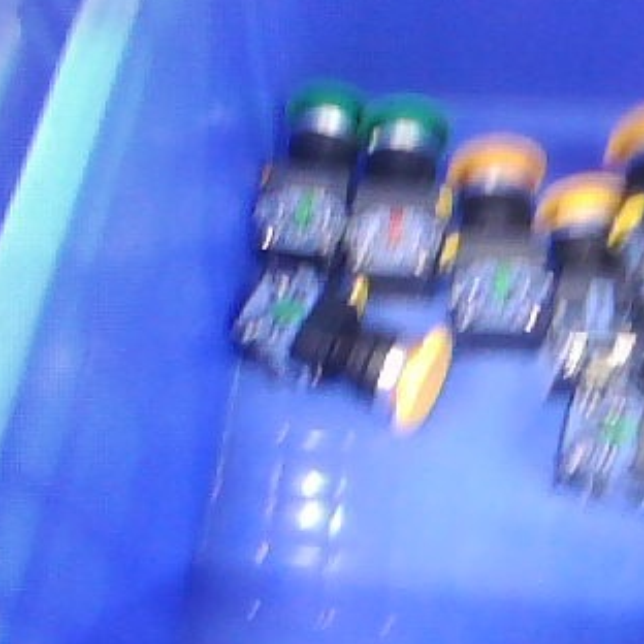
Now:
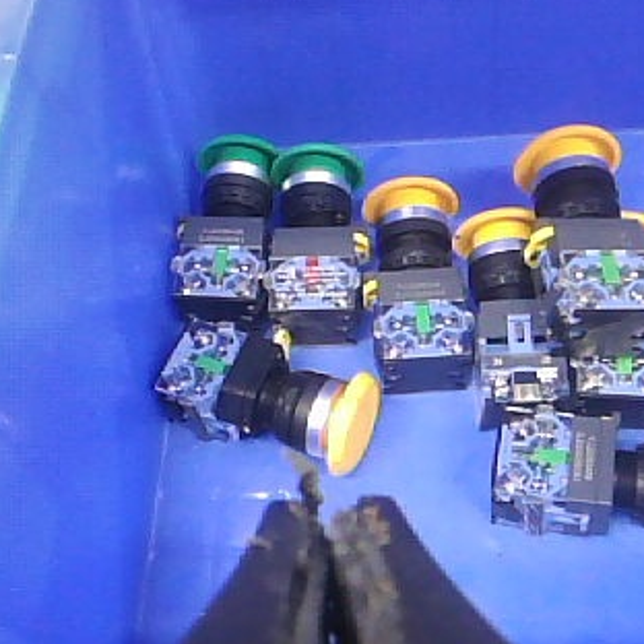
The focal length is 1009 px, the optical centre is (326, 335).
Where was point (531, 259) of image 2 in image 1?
[617, 239]
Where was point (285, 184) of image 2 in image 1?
[373, 139]
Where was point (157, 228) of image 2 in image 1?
[245, 169]
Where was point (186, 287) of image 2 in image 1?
[269, 232]
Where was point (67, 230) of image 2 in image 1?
[166, 168]
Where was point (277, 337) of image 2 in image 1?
[355, 288]
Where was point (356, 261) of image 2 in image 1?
[438, 216]
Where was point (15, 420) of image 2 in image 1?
[111, 349]
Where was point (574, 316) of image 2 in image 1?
out of view
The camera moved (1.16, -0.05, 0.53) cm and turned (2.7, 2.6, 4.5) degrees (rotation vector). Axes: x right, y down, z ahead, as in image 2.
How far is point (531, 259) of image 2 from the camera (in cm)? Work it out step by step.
Same point in image 1: (617, 239)
Lens distortion: small
Without the rotation = (617, 239) rotated by (-2.7, -2.6, -4.5) degrees = (561, 267)
Disparity in x = 561 - 531 = 30 px
Pixels from centre = 561 - 326 = 235 px
Depth = (focal length * move right - pixels from centre * move ahead) / disparity = (1009 * 1.16 - 235 * 0.53) / 30 = (1170.44 - 124.55) / 30 = 1045.89 / 30 = 34.9 cm
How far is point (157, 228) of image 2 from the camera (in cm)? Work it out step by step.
Same point in image 1: (245, 169)
Lens distortion: small
Without the rotation = (245, 169) rotated by (-2.7, -2.6, -4.5) degrees = (189, 225)
Disparity in x = 189 - 157 = 32 px
Pixels from centre = 189 - 326 = -137 px
Depth = (focal length * move right - pixels from centre * move ahead) / disparity = (1009 * 1.16 - (-137) * 0.53) / 32 = (1170.44 - (-72.61)) / 32 = 1243.05 / 32 = 38.8 cm
